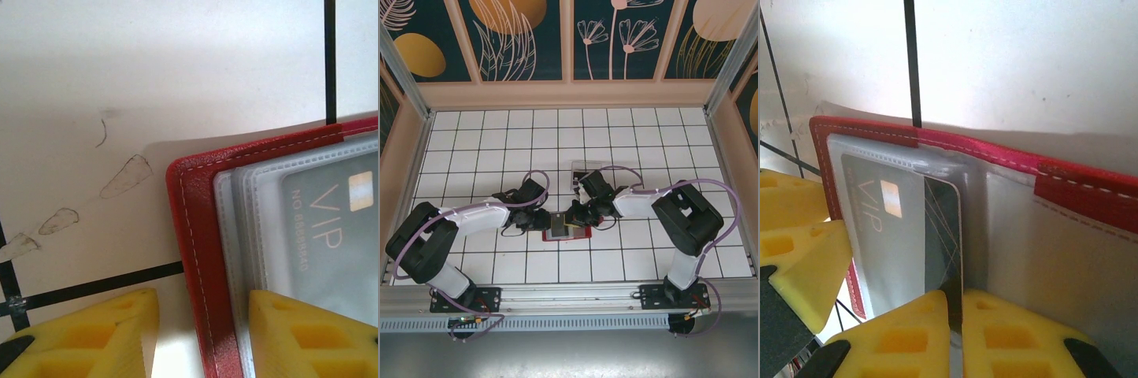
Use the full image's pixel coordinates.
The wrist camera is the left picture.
1. In the wrist camera image, what side-to-side and up-down translation aligns the tool tip with the card holder near column 195, row 236 (centimeters)?
0.2cm left and 2.4cm up
2. What depth would a depth sensor at the camera report for the card holder near column 195, row 236 (centimeters)?
8.4cm
